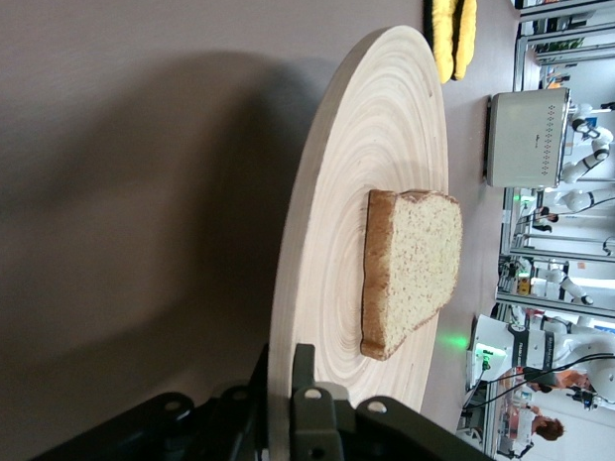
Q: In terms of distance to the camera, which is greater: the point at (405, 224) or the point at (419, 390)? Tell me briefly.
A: The point at (419, 390), it's more distant.
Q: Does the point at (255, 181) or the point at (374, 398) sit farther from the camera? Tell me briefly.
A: The farther one is the point at (255, 181).
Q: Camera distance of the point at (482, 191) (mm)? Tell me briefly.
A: It's roughly 1032 millimetres from the lens.
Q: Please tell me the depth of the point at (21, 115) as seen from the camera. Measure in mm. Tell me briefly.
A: Maybe 124 millimetres.
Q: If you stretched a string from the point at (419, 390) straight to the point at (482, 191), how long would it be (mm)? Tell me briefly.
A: That's roughly 824 millimetres.
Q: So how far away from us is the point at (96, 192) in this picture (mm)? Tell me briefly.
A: Estimated at 145 millimetres.
